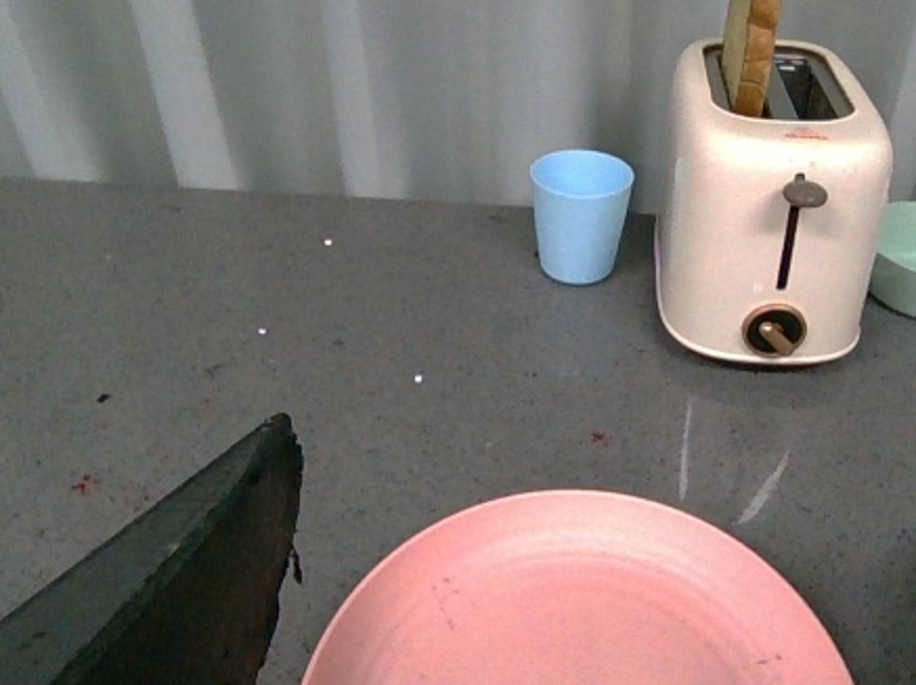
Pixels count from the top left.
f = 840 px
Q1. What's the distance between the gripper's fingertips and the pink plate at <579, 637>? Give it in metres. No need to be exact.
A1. Looks like 0.32 metres.

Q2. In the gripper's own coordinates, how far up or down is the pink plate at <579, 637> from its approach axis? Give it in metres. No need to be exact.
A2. It's 0.27 metres down in the gripper's frame.

